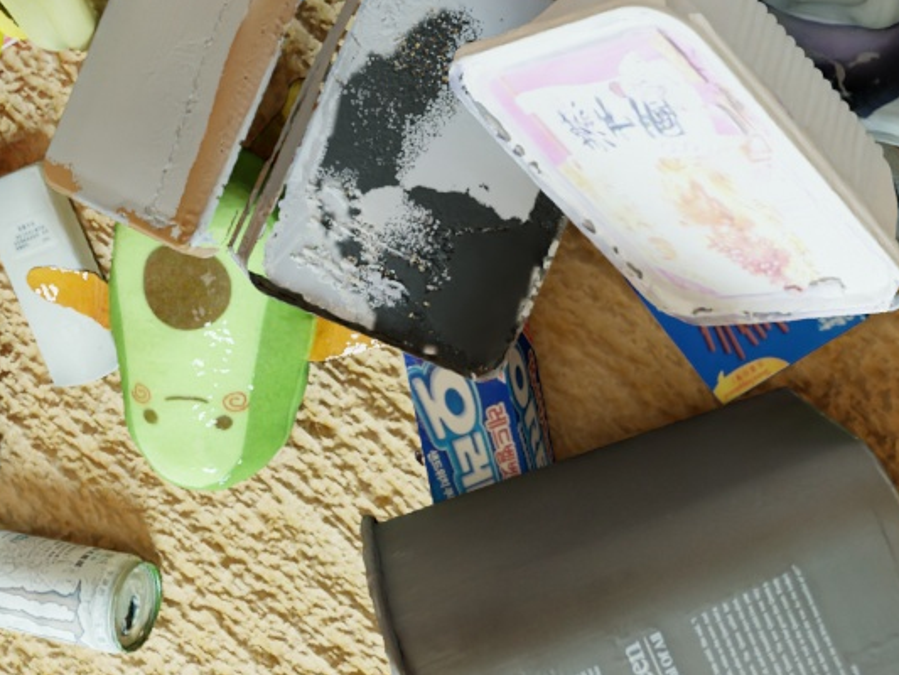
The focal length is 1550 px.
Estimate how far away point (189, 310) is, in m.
0.797
